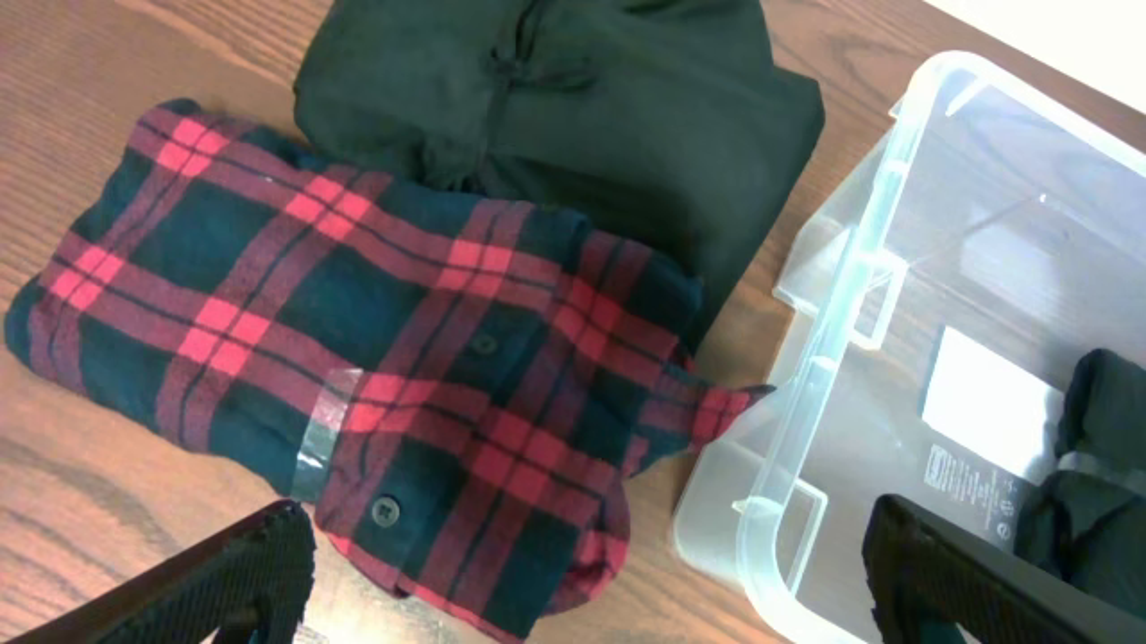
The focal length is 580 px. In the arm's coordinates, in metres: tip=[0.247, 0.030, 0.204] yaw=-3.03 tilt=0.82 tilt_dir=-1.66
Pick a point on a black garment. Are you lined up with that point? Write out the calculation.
Black garment: pixel (611, 108)
Spot straight below the gripper: (498, 529)
Offset right in the image: about 0.054 m
Offset up in the image: about 0.222 m
Image right, in the arm's axes = (cos(yaw), sin(yaw)) = (cos(-3.03), sin(-3.03)) = (-0.994, -0.111)
Image up, in the arm's axes = (-sin(yaw), cos(yaw)) = (0.111, -0.994)
Move = offset right * image right + offset up * image up = 0.054 * (-0.994, -0.111) + 0.222 * (0.111, -0.994) = (-0.029, -0.227) m
New position = tip + move = (0.247, 0.030) + (-0.029, -0.227) = (0.218, -0.197) m
Distance to move = sqrt((-0.029)^2 + (-0.227)^2) = 0.229 m
Lined up (within 0.02 m)? 0.229 >= 0.02, so no
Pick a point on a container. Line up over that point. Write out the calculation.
Container: pixel (964, 274)
Spot straight below the gripper: (498, 529)
Offset right in the image: about 0.294 m
Offset up in the image: about 0.154 m
Image right, in the arm's axes = (cos(yaw), sin(yaw)) = (cos(-3.03), sin(-3.03)) = (-0.994, -0.111)
Image up, in the arm's axes = (-sin(yaw), cos(yaw)) = (0.111, -0.994)
Move = offset right * image right + offset up * image up = 0.294 * (-0.994, -0.111) + 0.154 * (0.111, -0.994) = (-0.275, -0.186) m
New position = tip + move = (0.247, 0.030) + (-0.275, -0.186) = (-0.028, -0.156) m
Distance to move = sqrt((-0.275)^2 + (-0.186)^2) = 0.332 m
Lined up already (within 0.02 m)? 0.332 >= 0.02, so no
